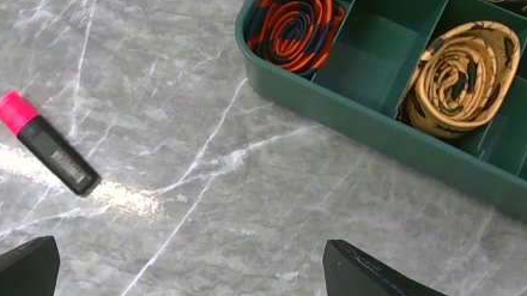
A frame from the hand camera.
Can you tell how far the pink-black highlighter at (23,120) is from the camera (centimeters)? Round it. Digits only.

39

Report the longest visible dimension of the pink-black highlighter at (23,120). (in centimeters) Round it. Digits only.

11

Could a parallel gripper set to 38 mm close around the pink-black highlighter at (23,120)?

yes

